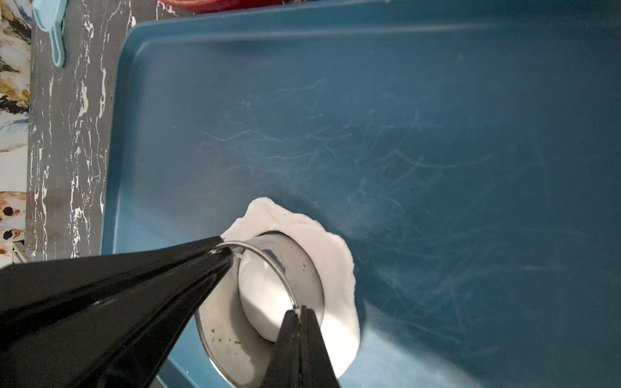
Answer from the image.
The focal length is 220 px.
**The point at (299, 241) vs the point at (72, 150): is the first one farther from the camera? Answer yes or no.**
no

